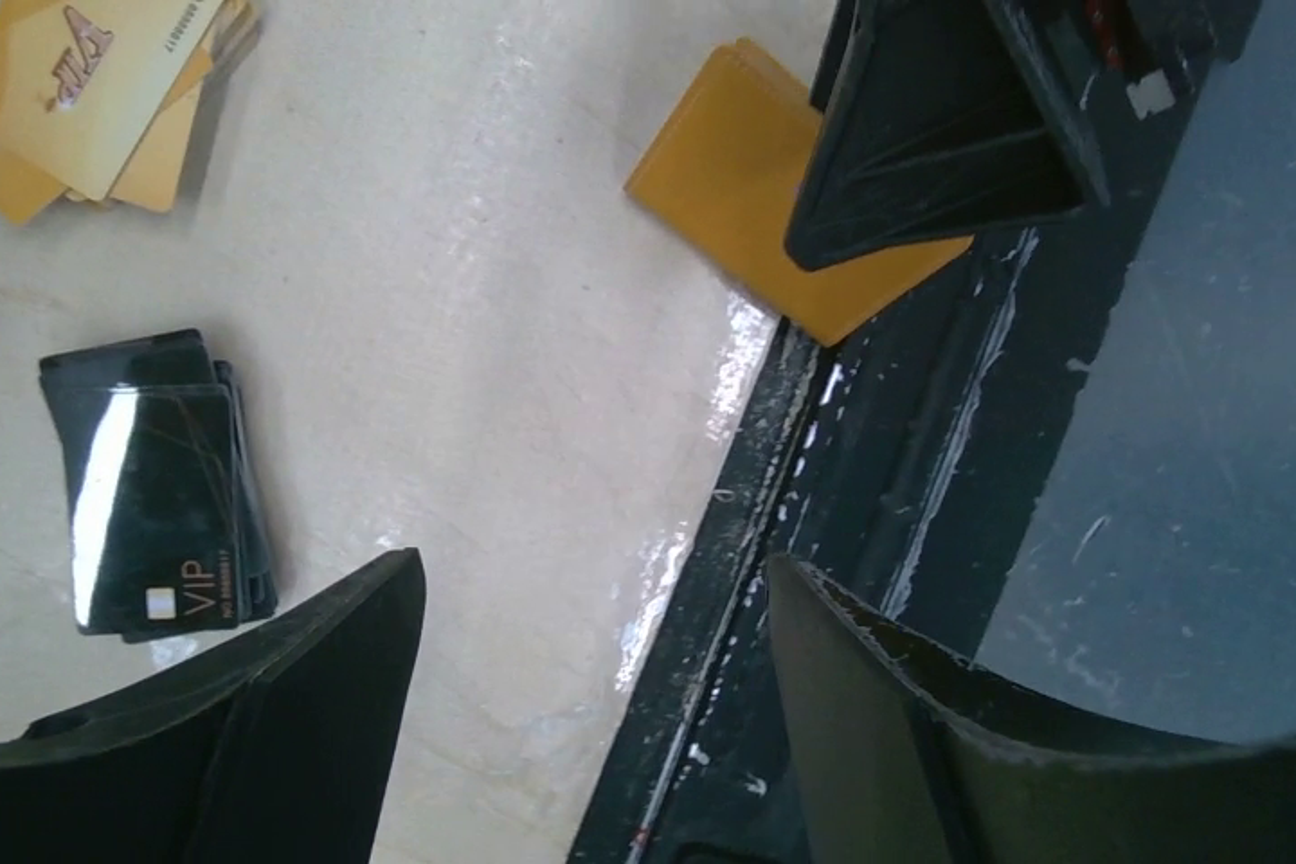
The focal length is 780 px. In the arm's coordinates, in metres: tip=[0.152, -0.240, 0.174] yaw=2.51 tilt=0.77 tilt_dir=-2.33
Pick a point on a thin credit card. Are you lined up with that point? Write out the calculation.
Thin credit card: at (56, 90)
Going straight down, the gripper lands at: (556, 466)
Error right in the image ≈ -0.164 m
Error up in the image ≈ 0.126 m
Image right, in the arm's axes = (cos(yaw), sin(yaw)) = (cos(2.51), sin(2.51)) = (-0.807, 0.590)
Image up, in the arm's axes = (-sin(yaw), cos(yaw)) = (-0.590, -0.807)
Move = error right · image right + error up · image up = -0.164 · (-0.807, 0.590) + 0.126 · (-0.590, -0.807) = (0.058, -0.198) m
New position = tip + move = (0.152, -0.240) + (0.058, -0.198) = (0.210, -0.438) m
Distance to move = √(0.058² + (-0.198)²) = 0.206 m
Lined up (within 0.02 m)? 0.206 ≥ 0.02, so no
